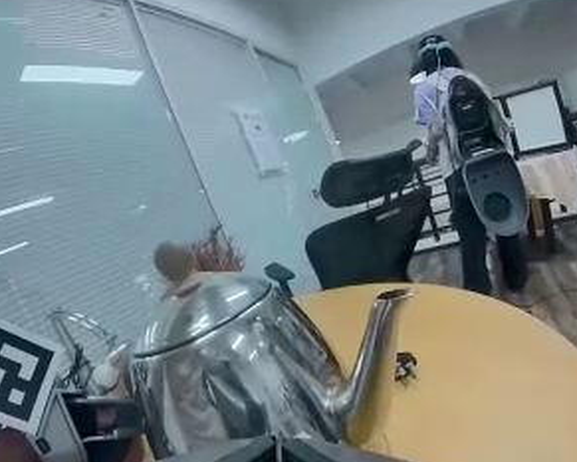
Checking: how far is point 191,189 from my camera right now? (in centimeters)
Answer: ~135.4 centimeters.
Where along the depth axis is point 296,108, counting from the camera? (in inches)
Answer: ~108.4 inches.
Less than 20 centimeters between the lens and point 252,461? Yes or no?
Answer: Yes.
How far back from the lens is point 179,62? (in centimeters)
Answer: ~155.6 centimeters.
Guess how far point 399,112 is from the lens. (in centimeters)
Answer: ~350.4 centimeters.
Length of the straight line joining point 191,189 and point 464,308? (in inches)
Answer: ~48.1 inches.
